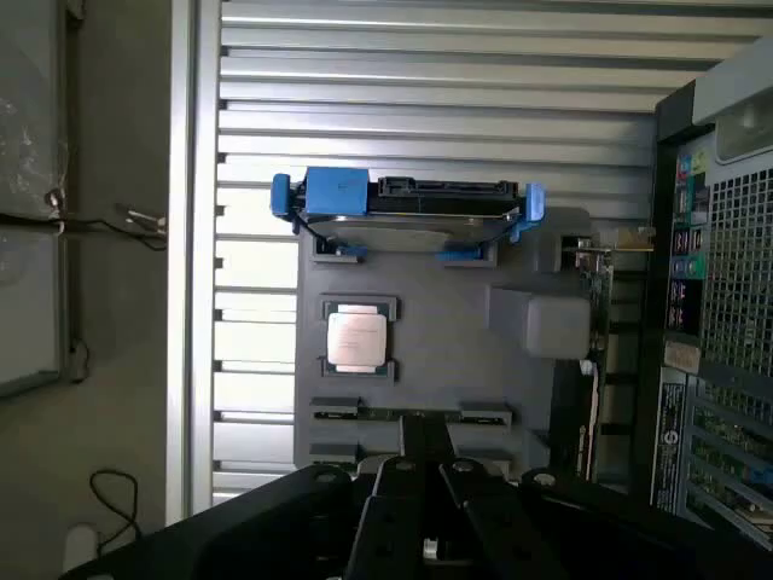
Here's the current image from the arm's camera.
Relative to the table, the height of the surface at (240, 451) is 0.0 cm.
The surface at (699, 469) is 4.0 cm above the table.
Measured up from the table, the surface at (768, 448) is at 9.6 cm.
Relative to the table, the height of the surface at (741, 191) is 8.5 cm.
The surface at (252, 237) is 0.0 cm above the table.
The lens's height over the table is 36.4 cm.
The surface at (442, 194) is 15.7 cm above the table.
